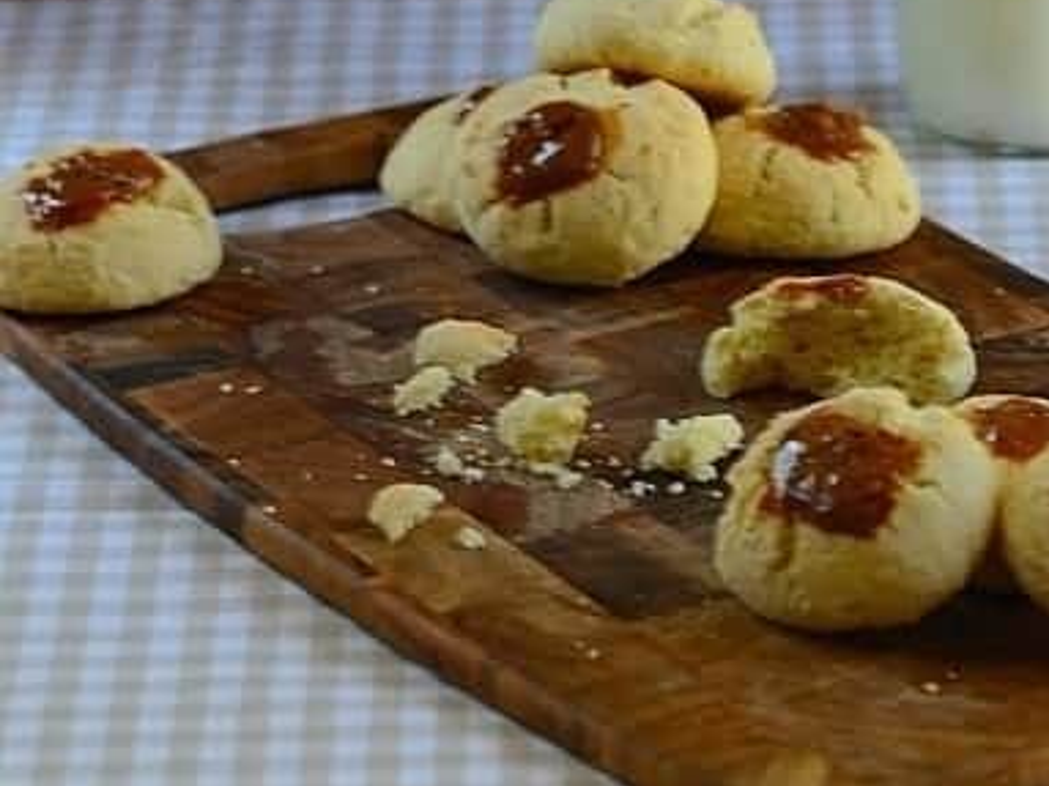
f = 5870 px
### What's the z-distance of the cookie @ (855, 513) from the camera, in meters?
Around 0.971 m

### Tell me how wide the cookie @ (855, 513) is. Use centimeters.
Around 4.9 cm

